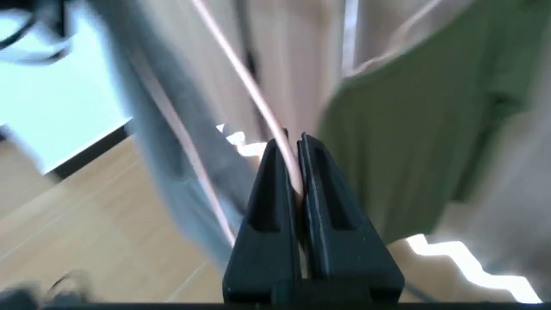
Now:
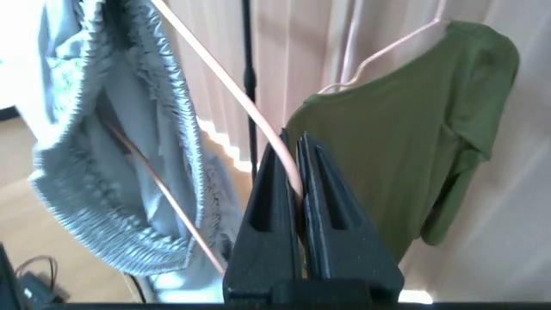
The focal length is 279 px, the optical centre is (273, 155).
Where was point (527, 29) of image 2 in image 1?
out of view
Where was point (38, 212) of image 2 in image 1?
[55, 230]
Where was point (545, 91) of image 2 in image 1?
out of view
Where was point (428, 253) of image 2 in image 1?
[457, 211]
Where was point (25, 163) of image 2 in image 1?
[29, 183]
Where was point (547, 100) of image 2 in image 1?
out of view
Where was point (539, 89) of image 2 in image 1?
out of view
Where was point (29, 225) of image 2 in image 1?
[49, 244]
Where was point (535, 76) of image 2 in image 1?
out of view
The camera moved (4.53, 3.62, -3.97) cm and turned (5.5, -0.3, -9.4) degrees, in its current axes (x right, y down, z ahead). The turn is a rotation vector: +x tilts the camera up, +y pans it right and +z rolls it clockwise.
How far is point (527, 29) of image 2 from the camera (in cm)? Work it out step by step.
Same point in image 1: out of view, so can't triangulate
Depth by eye ~ 42.8 cm
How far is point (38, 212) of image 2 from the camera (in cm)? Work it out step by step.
Same point in image 1: (55, 230)
Lens distortion: small
Corrected for the turn = (55, 230) rotated by (-5.5, 0.3, 9.4) degrees = (40, 221)
Disparity in y = 221 - 212 = 9 px, too small to triangulate
Depth by eye ~ 144.1 cm
